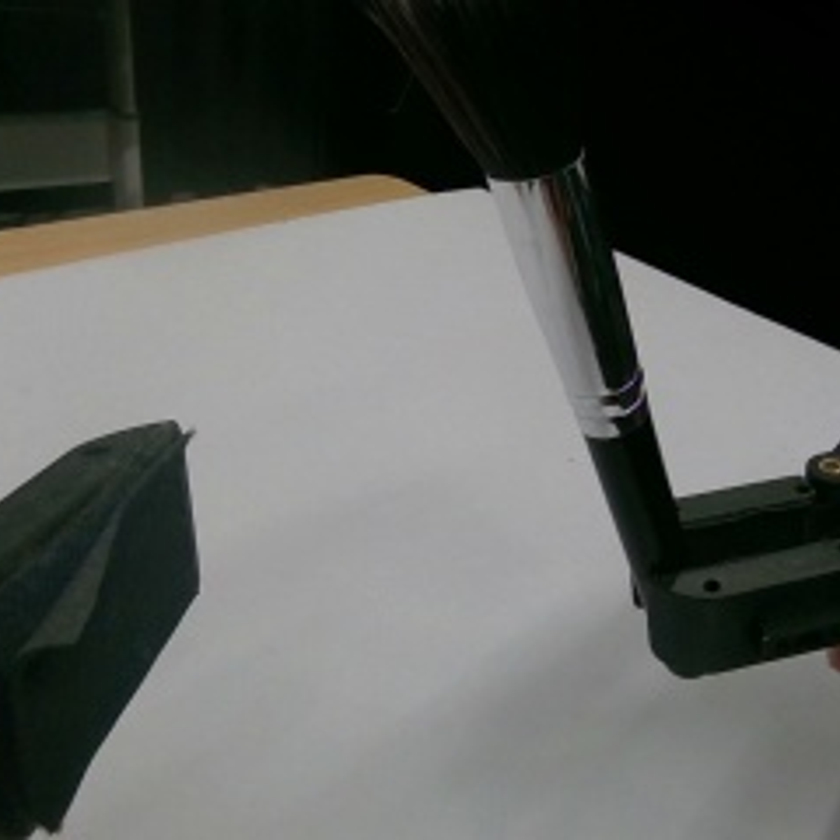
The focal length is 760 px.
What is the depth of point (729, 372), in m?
0.426
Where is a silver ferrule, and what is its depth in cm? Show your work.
Pixel: (544, 204)
Endpoints: (538, 314), (617, 286)
Span in pixels = sqrt((617 - 538)^2 + (314 - 286)^2) = 84 px
Real span: about 1.2 cm
Depth = focal length * real span / span in pixels = 760 * 1.2 / 84 = 10.9 cm
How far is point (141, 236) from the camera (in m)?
0.470
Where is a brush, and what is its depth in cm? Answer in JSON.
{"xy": [488, 50], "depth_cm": 9.0}
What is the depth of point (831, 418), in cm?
40.5
